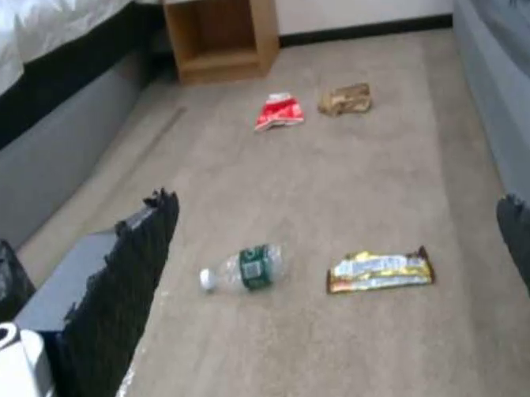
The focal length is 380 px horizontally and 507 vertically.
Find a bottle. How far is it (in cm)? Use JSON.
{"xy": [257, 267], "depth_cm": 76.9}
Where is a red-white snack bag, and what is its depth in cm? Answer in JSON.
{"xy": [281, 110], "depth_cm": 132.2}
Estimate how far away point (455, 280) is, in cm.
74.2
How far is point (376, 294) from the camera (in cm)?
74.6
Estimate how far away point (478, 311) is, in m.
0.68
